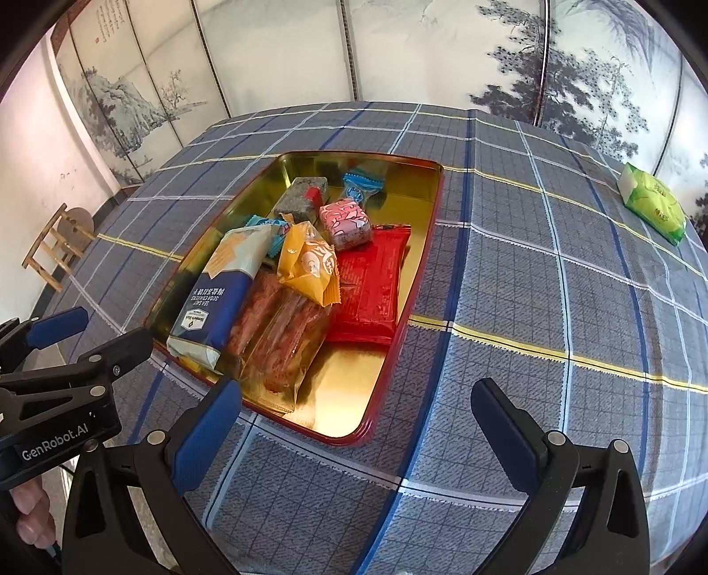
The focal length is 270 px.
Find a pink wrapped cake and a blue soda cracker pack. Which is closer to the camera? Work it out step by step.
Pink wrapped cake: pixel (348, 223), depth ≈ 20.0 cm
Blue soda cracker pack: pixel (221, 292), depth ≈ 17.6 cm
Comparison: 17.6 < 20.0
Answer: blue soda cracker pack
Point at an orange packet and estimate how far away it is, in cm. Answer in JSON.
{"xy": [309, 264], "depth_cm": 15.6}
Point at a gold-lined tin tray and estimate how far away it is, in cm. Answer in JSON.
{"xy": [355, 389], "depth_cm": 16.9}
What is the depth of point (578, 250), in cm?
20.8
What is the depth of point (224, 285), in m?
0.179
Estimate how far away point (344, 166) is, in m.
0.259
